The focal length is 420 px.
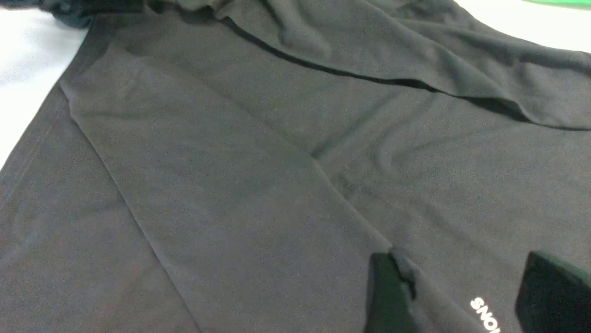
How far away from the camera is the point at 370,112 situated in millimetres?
407

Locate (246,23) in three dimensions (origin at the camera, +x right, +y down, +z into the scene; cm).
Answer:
(-6.6, -17.2, 48.0)

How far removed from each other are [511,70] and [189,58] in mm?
337

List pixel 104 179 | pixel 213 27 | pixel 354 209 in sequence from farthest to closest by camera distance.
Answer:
pixel 213 27 > pixel 104 179 > pixel 354 209

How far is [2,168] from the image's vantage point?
446 millimetres

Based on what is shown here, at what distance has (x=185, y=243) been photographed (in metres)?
0.375

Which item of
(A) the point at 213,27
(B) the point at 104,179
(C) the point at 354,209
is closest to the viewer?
(C) the point at 354,209

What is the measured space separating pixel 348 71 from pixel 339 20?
0.230ft

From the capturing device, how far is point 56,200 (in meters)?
0.416

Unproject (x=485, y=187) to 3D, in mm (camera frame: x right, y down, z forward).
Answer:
(155, 11, 359)

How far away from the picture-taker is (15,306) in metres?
0.373

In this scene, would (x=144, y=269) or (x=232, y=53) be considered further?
(x=232, y=53)

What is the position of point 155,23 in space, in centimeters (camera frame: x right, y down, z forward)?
(-17.7, -18.0, 50.3)

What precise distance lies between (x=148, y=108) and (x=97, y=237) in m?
0.144

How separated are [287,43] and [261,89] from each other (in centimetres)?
6.3

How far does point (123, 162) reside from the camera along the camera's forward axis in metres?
0.424

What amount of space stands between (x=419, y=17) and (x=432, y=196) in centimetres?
20.8

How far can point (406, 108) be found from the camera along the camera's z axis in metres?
0.403

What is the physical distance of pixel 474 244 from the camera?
1.114 feet

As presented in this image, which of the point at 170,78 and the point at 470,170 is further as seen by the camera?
the point at 170,78

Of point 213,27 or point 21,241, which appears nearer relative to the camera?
point 21,241

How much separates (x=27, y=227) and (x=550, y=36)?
1.790 ft

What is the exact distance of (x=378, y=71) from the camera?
425 mm
